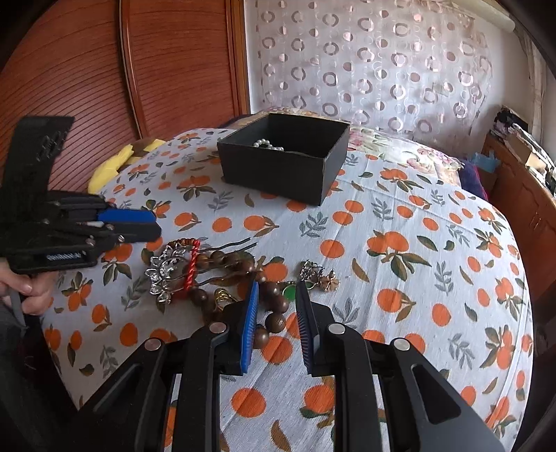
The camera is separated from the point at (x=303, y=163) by 7.5 in.
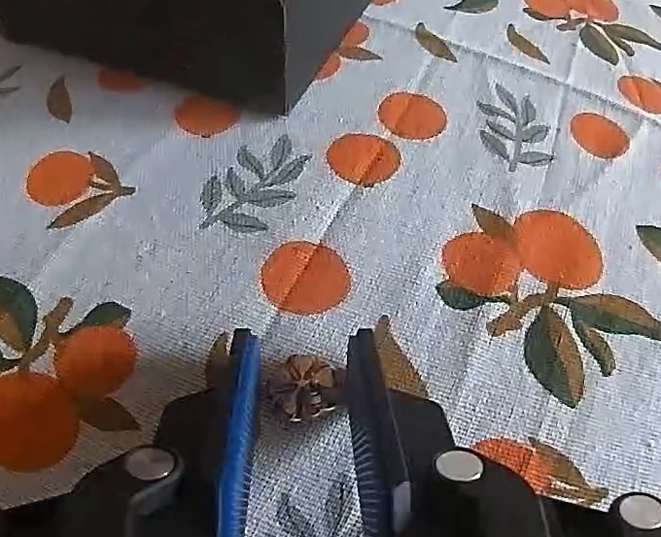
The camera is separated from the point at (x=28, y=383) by 4.9 in.
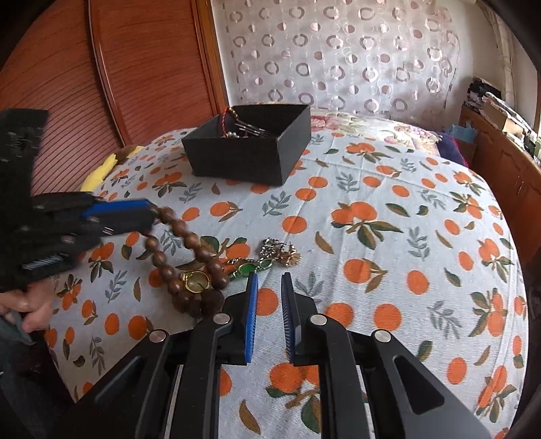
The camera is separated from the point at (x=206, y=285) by 5.7 in.
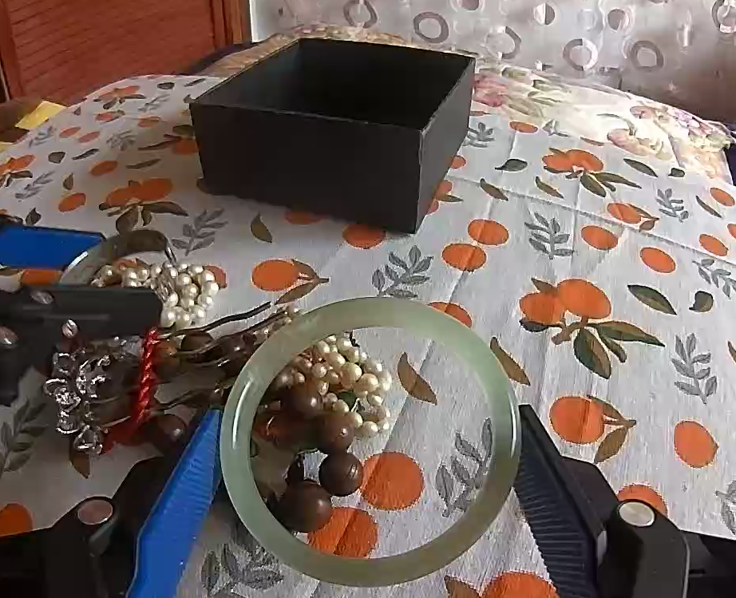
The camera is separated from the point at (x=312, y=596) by 4.9 in.
